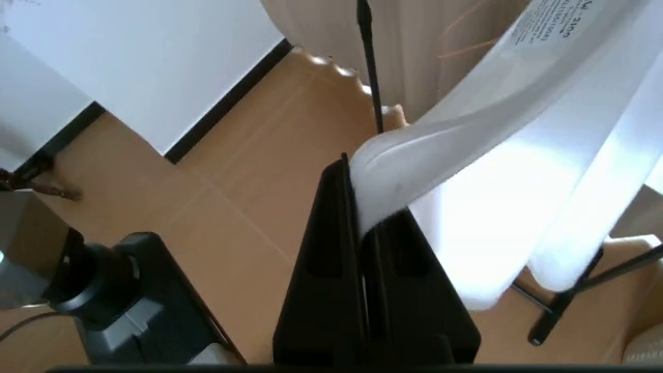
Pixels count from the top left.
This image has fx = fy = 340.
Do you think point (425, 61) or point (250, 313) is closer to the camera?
point (425, 61)

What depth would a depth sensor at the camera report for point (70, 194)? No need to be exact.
around 7 feet

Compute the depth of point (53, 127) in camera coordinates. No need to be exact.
around 7 feet

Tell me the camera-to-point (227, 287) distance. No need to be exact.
around 5 feet

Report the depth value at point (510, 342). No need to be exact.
around 4 feet

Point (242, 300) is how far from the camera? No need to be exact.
around 5 feet

